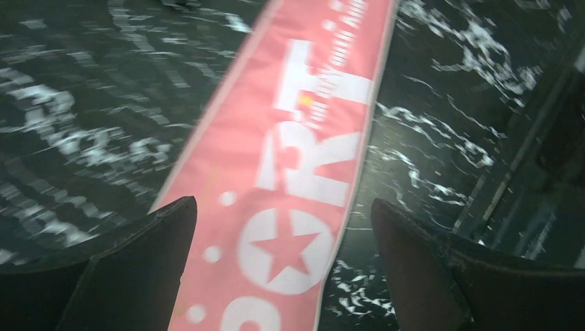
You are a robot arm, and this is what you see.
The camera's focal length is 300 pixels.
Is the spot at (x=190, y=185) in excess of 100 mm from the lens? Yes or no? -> yes
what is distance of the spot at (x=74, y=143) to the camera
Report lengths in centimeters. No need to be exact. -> about 35 cm
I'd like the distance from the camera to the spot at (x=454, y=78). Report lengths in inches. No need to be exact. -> about 15 in
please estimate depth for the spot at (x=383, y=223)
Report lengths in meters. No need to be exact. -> about 0.13 m
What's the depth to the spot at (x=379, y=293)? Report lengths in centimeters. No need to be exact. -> about 36 cm
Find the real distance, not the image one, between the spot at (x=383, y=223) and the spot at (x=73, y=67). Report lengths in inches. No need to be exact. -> about 16 in
